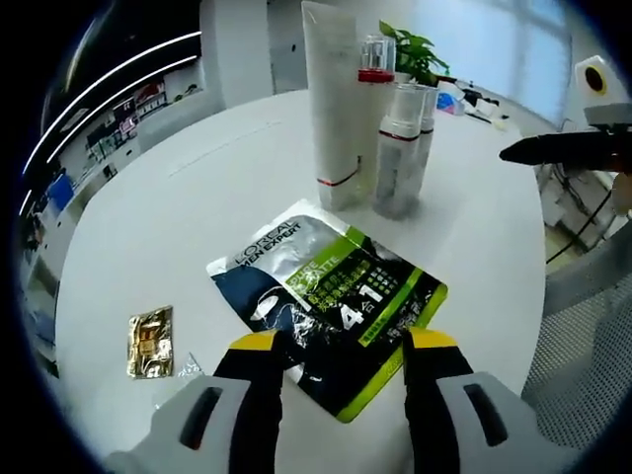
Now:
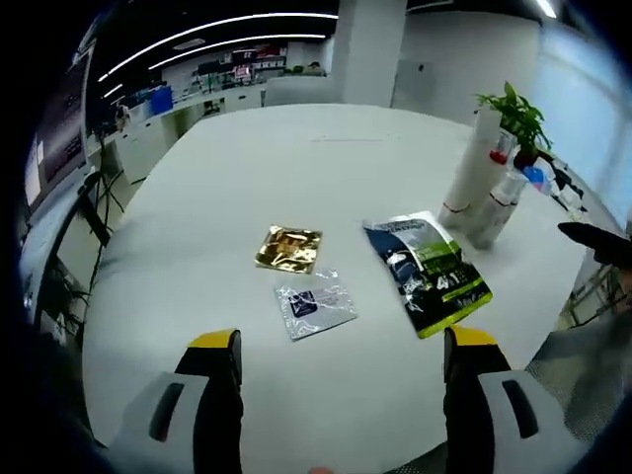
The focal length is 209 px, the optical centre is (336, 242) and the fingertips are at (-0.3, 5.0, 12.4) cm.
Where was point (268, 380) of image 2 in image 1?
out of view
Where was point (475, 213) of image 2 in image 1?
[373, 170]
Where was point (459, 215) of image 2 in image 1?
[351, 183]
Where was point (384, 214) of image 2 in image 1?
[246, 237]
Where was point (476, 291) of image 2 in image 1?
[418, 295]
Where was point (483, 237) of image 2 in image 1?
[399, 200]
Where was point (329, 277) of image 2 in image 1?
[190, 374]
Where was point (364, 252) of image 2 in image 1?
[223, 314]
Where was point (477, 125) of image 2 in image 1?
[313, 35]
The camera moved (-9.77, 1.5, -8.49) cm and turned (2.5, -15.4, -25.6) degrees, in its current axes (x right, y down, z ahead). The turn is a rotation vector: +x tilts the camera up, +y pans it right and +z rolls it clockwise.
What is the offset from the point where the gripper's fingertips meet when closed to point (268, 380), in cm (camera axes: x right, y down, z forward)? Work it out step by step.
Same point in image 1: out of view, so can't triangulate
Depth by eye ≈ 13.5 cm
Right of the camera ≈ -5.5 cm
Down from the camera ≈ 11.1 cm
Offset = (right, down, depth) - fingertips = (-5.5, 11.1, 13.5) - (-0.3, 5.0, 12.4) = (-5.2, 6.1, 1.1) cm
Is that point where the fingertips would close? no
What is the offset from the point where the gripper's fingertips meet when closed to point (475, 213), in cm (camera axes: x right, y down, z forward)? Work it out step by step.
Same point in image 1: (373, 170)
Lens distortion: too large to triangulate
Depth by eye ≈ 25.7 cm
Right of the camera ≈ 20.5 cm
Down from the camera ≈ -4.2 cm
Offset = (right, down, depth) - fingertips = (20.5, -4.2, 25.7) - (-0.3, 5.0, 12.4) = (20.8, -9.2, 13.3) cm
Is that point where the fingertips would close? no
